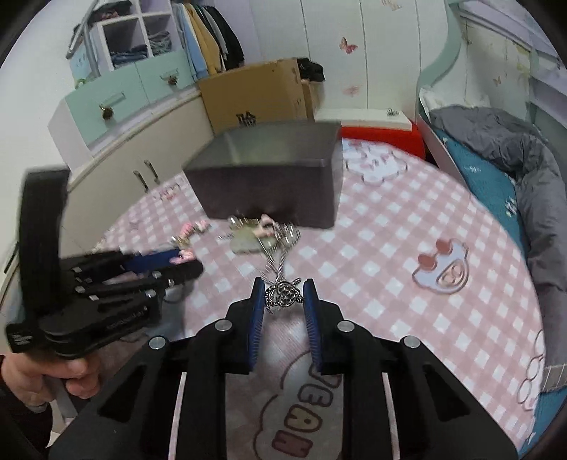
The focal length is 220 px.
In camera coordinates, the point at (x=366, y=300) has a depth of 141 millimeters.
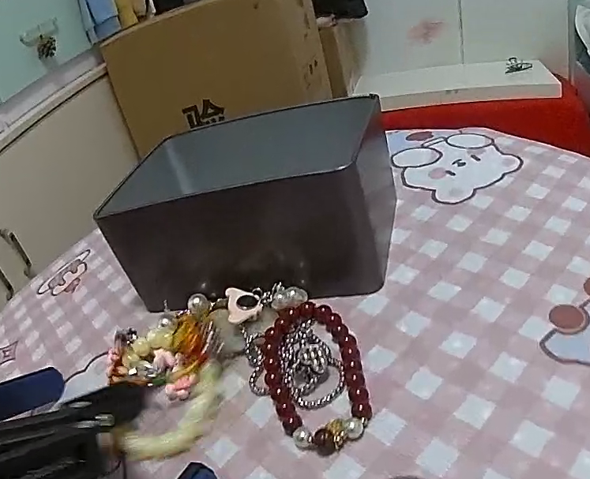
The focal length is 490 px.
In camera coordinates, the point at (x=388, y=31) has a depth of 1569 millimeters.
